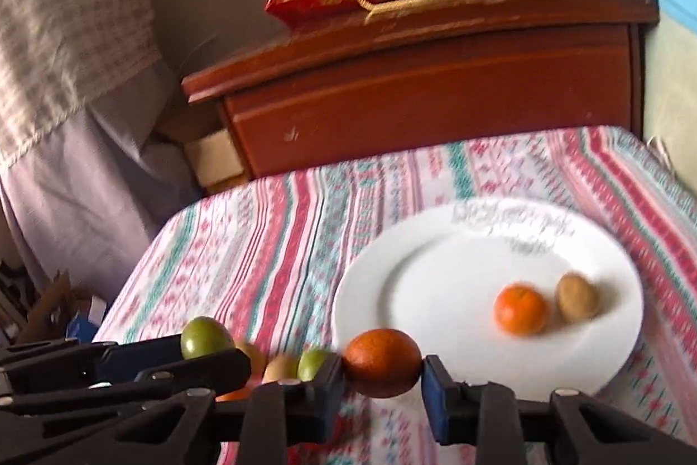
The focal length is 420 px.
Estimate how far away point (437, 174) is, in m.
0.409
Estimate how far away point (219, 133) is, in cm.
55.8
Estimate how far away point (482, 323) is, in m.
0.258
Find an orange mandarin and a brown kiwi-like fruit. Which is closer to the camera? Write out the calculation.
Orange mandarin: at (383, 363), depth ≈ 13.6 cm
Brown kiwi-like fruit: at (578, 297), depth ≈ 22.5 cm
Comparison: 13.6 < 22.5
Answer: orange mandarin
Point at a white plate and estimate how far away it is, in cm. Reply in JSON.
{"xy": [442, 248], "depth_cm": 32.0}
